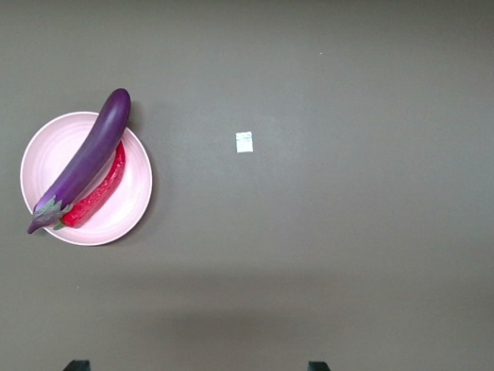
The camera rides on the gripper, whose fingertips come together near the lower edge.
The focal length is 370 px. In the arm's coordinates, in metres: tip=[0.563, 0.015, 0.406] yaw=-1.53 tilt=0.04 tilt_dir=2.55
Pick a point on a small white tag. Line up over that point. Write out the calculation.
Small white tag: pixel (243, 138)
Spot straight below the gripper: (223, 238)
Gap right in the picture ≈ 0.032 m
Gap up in the picture ≈ 0.154 m
Picture right, in the arm's axes = (cos(yaw), sin(yaw)) = (cos(-1.53), sin(-1.53)) = (0.041, -0.999)
Picture up, in the arm's axes = (-sin(yaw), cos(yaw)) = (0.999, 0.041)
Move = gap right × picture right + gap up × picture up = 0.032 × (0.041, -0.999) + 0.154 × (0.999, 0.041) = (0.155, -0.026) m
Target = tip + move = (0.563, 0.015) + (0.155, -0.026) = (0.718, -0.011) m
Distance to move = √(0.155² + (-0.026)²) = 0.157 m
Lined up already (within 0.02 m)? 0.157 ≥ 0.02, so no
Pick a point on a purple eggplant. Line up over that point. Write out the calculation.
Purple eggplant: pixel (90, 159)
Spot straight below the gripper: (223, 238)
Gap right in the picture ≈ -0.182 m
Gap up in the picture ≈ 0.123 m
Picture right, in the arm's axes = (cos(yaw), sin(yaw)) = (cos(-1.53), sin(-1.53)) = (0.041, -0.999)
Picture up, in the arm's axes = (-sin(yaw), cos(yaw)) = (0.999, 0.041)
Move = gap right × picture right + gap up × picture up = -0.182 × (0.041, -0.999) + 0.123 × (0.999, 0.041) = (0.115, 0.187) m
Target = tip + move = (0.563, 0.015) + (0.115, 0.187) = (0.678, 0.202) m
Distance to move = √(0.115² + 0.187²) = 0.220 m
Lined up already (within 0.02 m)? 0.220 ≥ 0.02, so no
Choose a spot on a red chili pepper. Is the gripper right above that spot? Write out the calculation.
Red chili pepper: pixel (92, 203)
Spot straight below the gripper: (223, 238)
Gap right in the picture ≈ -0.197 m
Gap up in the picture ≈ 0.061 m
Picture right, in the arm's axes = (cos(yaw), sin(yaw)) = (cos(-1.53), sin(-1.53)) = (0.041, -0.999)
Picture up, in the arm's axes = (-sin(yaw), cos(yaw)) = (0.999, 0.041)
Move = gap right × picture right + gap up × picture up = -0.197 × (0.041, -0.999) + 0.061 × (0.999, 0.041) = (0.053, 0.199) m
Target = tip + move = (0.563, 0.015) + (0.053, 0.199) = (0.616, 0.214) m
Distance to move = √(0.053² + 0.199²) = 0.206 m
Lined up (within 0.02 m)? 0.206 ≥ 0.02, so no
